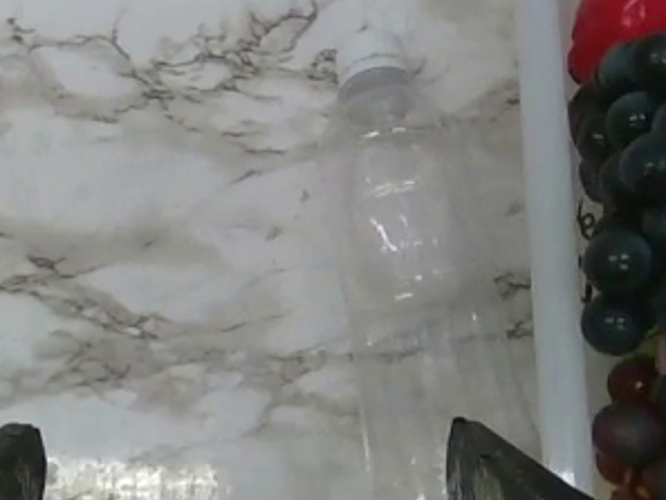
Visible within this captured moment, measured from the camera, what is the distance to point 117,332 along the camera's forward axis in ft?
1.239

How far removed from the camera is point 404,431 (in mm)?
358

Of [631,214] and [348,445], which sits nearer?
[631,214]

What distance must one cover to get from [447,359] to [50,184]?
19.4cm

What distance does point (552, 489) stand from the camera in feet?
0.351

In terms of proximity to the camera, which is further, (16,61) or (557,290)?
(16,61)

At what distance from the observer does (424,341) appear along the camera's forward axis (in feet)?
1.206

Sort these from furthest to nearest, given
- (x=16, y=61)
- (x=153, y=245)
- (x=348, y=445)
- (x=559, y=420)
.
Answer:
(x=16, y=61) > (x=153, y=245) > (x=348, y=445) > (x=559, y=420)

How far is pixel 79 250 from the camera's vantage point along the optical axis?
0.389 m

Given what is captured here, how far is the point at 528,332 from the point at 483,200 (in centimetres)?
6.0

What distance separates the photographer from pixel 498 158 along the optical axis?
0.388 meters

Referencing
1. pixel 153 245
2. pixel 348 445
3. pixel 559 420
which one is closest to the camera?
pixel 559 420

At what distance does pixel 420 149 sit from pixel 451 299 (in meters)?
0.068

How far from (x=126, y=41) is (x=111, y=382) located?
0.160 m

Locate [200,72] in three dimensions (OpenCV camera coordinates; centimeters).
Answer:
(-6.1, -8.1, 40.9)

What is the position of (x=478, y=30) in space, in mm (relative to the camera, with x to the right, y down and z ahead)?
(64, -97, 405)

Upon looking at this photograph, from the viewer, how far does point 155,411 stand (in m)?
0.367

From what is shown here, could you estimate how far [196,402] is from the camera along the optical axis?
0.367 metres

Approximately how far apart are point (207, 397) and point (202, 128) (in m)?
0.122

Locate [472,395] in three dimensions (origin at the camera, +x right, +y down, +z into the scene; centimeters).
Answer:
(5.6, 6.0, 36.0)

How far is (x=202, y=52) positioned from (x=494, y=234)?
157mm

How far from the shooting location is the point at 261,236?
1.263 feet
